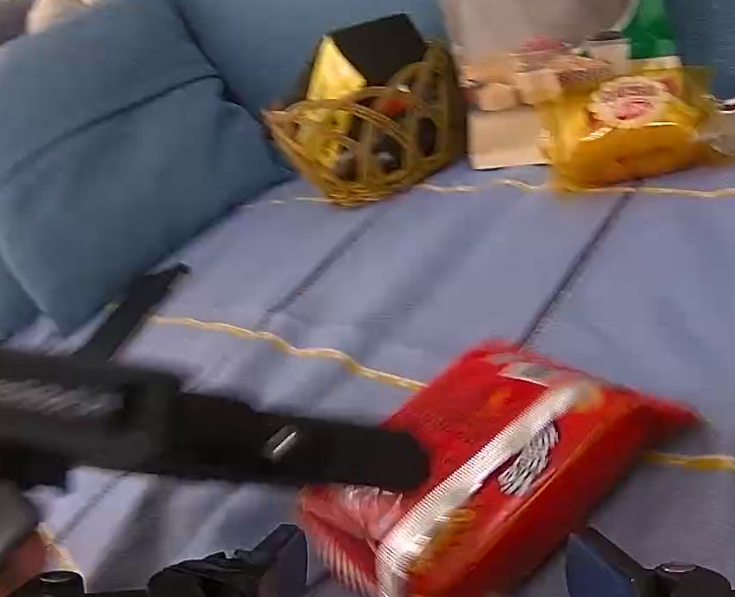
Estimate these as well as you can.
Operator: What is the depth value of the surface at (455, 186)?
A) 405 millimetres
B) 275 millimetres
C) 597 millimetres
D) 187 millimetres
Robot: A
Operator: What is the depth value of the surface at (298, 163)?
A) 464 millimetres
B) 756 millimetres
Robot: A
Operator: What is the depth value of the surface at (724, 374)?
A) 185 millimetres
B) 98 millimetres
Robot: A
Operator: What is the depth value of the surface at (641, 366)?
A) 207 millimetres
B) 334 millimetres
Robot: A
Operator: What is the depth value of the surface at (236, 532)?
A) 518 millimetres
B) 226 millimetres
C) 342 millimetres
D) 149 millimetres
Robot: B
Operator: What is the depth value of the surface at (436, 194)?
A) 1127 millimetres
B) 1881 millimetres
C) 405 millimetres
D) 675 millimetres
Robot: C
